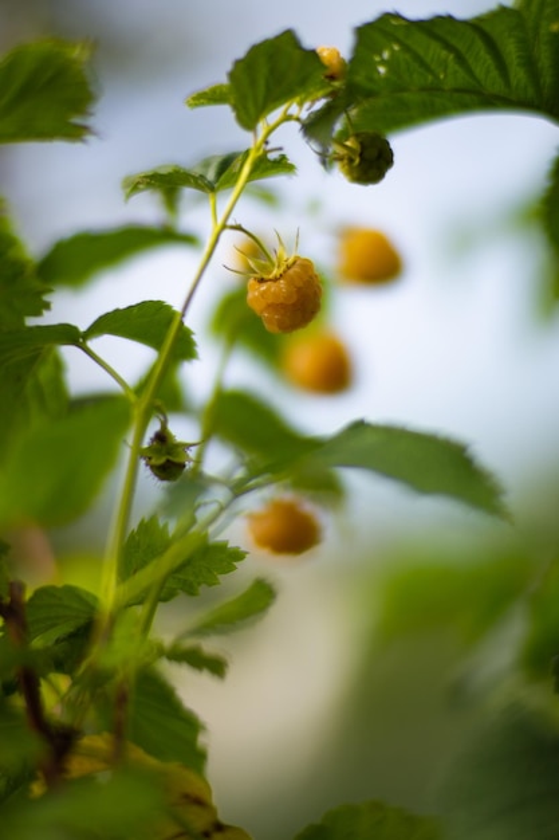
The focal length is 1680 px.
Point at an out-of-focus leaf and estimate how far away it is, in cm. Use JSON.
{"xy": [103, 251], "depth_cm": 49.9}
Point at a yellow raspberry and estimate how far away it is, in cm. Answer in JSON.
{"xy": [286, 295], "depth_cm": 39.0}
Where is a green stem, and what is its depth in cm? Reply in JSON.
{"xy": [109, 371], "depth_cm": 38.8}
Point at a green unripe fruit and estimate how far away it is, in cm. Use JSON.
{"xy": [365, 157], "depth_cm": 37.9}
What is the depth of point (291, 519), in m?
0.506
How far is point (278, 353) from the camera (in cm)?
65.9
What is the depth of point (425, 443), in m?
0.332
